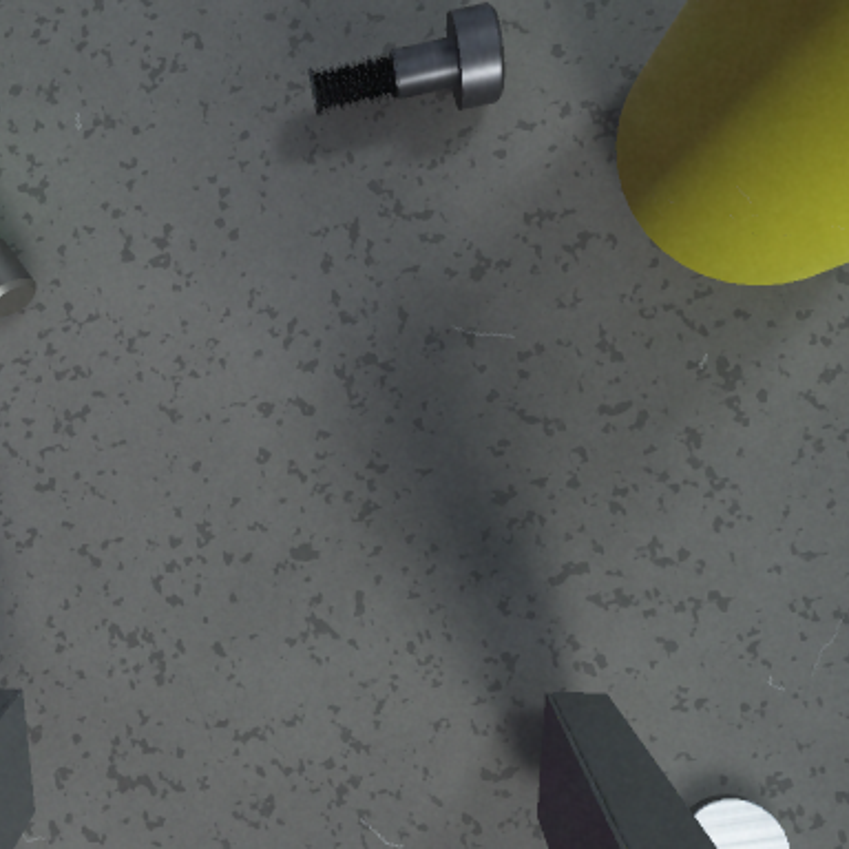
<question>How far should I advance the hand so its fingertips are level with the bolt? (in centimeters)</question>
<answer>2.1 centimetres.</answer>
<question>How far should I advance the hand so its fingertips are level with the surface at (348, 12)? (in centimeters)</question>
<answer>3.7 centimetres.</answer>
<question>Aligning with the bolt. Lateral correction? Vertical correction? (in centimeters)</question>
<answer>2.3 centimetres right and 11.2 centimetres up.</answer>
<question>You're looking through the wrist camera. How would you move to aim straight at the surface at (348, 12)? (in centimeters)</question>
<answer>1.0 centimetres right and 12.5 centimetres up.</answer>
